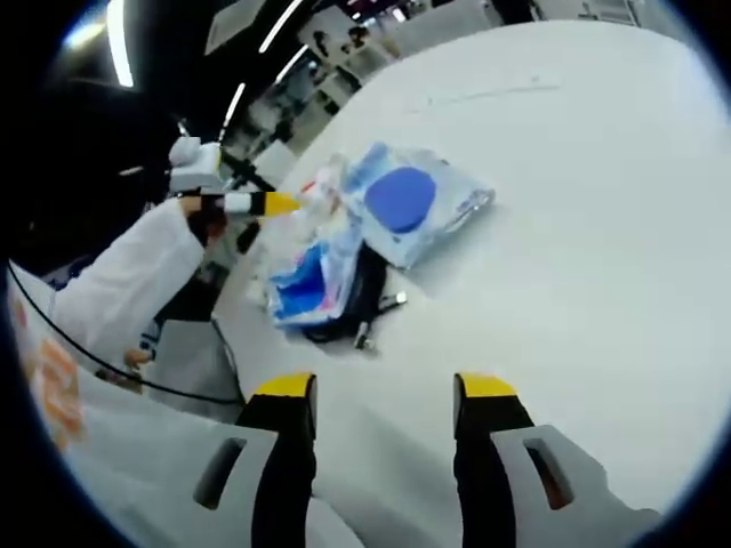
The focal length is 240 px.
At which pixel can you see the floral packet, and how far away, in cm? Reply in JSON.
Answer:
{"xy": [303, 285], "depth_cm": 24.9}

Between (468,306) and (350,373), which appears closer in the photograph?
(468,306)

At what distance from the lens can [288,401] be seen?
0.256 feet

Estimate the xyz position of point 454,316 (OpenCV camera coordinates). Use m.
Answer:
(0.056, 0.036, 0.168)

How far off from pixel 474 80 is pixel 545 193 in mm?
316

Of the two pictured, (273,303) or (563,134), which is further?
(273,303)

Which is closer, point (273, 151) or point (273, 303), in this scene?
point (273, 303)

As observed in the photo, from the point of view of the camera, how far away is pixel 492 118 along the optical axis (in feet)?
0.783

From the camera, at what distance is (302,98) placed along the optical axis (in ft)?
10.899

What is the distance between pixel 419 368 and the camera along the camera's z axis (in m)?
0.165

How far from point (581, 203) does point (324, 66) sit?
4.334 metres

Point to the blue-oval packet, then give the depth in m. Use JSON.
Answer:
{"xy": [406, 199], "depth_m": 0.246}

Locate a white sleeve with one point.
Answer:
[126,285]

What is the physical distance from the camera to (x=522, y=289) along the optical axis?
0.144m

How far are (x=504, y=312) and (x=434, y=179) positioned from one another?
151 mm

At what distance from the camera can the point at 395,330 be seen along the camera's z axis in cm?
19.5

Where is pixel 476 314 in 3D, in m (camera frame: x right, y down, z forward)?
(0.069, 0.033, 0.158)

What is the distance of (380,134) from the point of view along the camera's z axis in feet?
1.330

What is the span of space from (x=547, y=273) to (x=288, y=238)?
1.360ft

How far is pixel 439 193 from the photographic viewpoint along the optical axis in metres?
0.221
